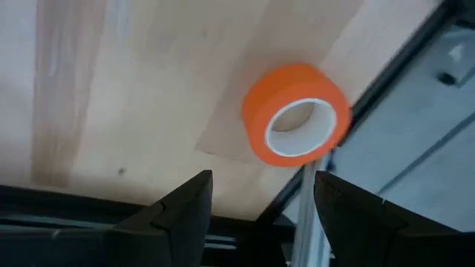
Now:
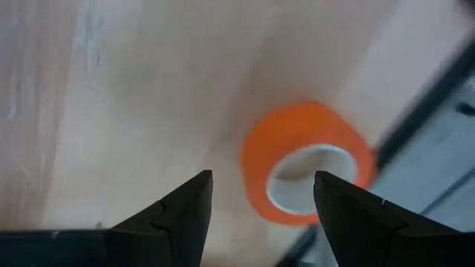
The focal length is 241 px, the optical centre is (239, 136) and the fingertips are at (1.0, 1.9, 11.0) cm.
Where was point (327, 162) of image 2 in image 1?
[314, 114]
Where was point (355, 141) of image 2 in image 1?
[337, 96]
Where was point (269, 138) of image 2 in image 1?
[265, 96]
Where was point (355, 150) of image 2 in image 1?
[337, 104]
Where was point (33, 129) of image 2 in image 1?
[69, 86]
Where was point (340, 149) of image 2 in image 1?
[324, 102]
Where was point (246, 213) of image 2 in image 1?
[243, 161]
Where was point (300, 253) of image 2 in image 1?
[288, 197]
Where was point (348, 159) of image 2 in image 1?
[330, 112]
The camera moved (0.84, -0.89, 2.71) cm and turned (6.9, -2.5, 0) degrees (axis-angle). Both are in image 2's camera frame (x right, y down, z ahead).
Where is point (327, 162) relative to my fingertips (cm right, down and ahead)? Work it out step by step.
In image 1: (314, 114)
Lens distortion: small
Without the rotation = (314, 114) rotated by (-6.9, 2.5, 0) degrees = (325, 143)
Parallax in y = 143 − 162 = -19 px
Pixels from centre = 143 − 136 = 7 px
Depth = (focal length × move down − pixels from centre × move ahead) ÷ parallax = (241 × (-0.89) − 7 × 2.71) ÷ (-19) = (-214.49 − 18.97) ÷ (-19) = -233.46 ÷ (-19) = 12.3 cm
Right of the camera = (x − centre x) × depth ÷ focal length = (327 − 239) × 12.3 ÷ 241 = 4.5 cm
Down from the camera = (y − centre y) × depth ÷ focal length = (162 − 136) × 12.3 ÷ 241 = 1.3 cm
From the fingertips = (right, down, depth) − fingertips = (4.5, 1.3, 12.3) − (1.0, 1.9, 11.0) = (3.5, -0.6, 1.3) cm
Between the fingers? maybe
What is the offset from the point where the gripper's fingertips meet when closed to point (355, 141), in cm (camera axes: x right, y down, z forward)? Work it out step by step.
In image 1: (337, 96)
Lens distortion: small
Without the rotation = (337, 96) rotated by (-6.9, 2.5, 0) degrees = (348, 125)
Parallax in y = 125 − 141 = -16 px
Pixels from centre = 125 − 136 = -11 px
Depth = (focal length × move down − pixels from centre × move ahead) ÷ parallax = (241 × (-0.89) − (-11) × 2.71) ÷ (-16) = (-214.49 − (-29.81)) ÷ (-16) = -184.68 ÷ (-16) = 11.5 cm
Right of the camera = (x − centre x) × depth ÷ focal length = (355 − 239) × 11.5 ÷ 241 = 5.5 cm
Down from the camera = (y − centre y) × depth ÷ focal length = (141 − 136) × 11.5 ÷ 241 = 0.2 cm
From the fingertips = (right, down, depth) − fingertips = (5.5, 0.2, 11.5) − (1.0, 1.9, 11.0) = (4.5, -1.7, 0.5) cm
Between the fingers? maybe
